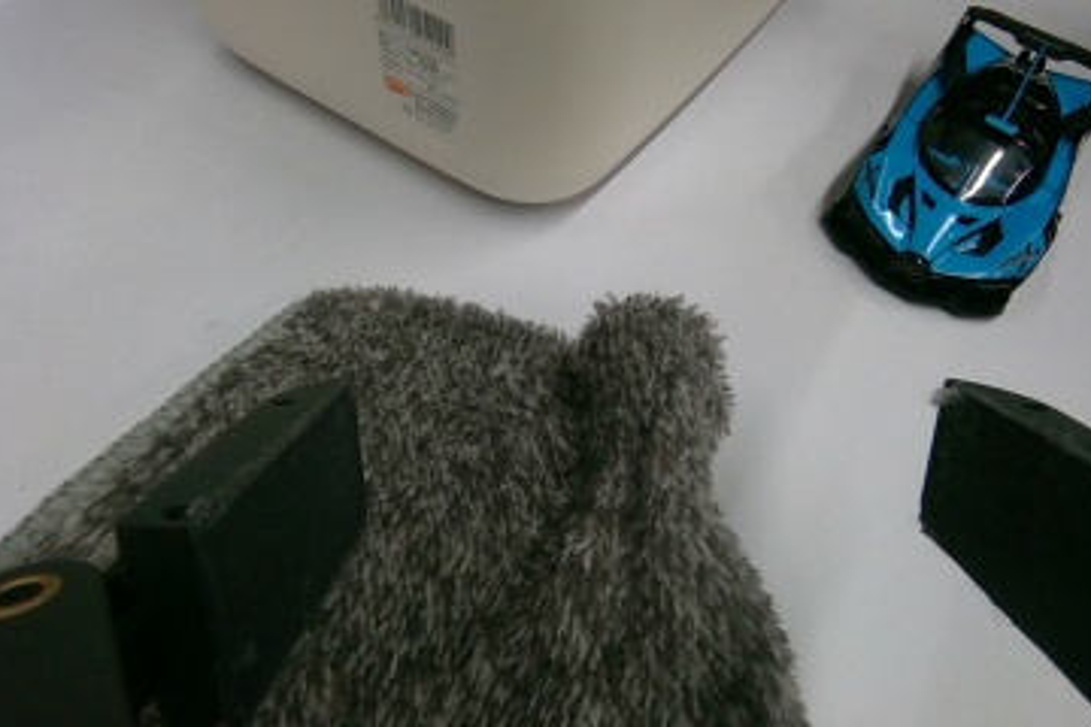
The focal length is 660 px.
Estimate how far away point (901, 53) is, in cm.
31.5
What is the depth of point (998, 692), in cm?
15.6
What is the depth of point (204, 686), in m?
0.062
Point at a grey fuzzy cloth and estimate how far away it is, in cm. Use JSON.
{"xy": [547, 598], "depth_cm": 12.3}
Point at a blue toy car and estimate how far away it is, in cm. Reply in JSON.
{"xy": [944, 216], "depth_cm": 21.7}
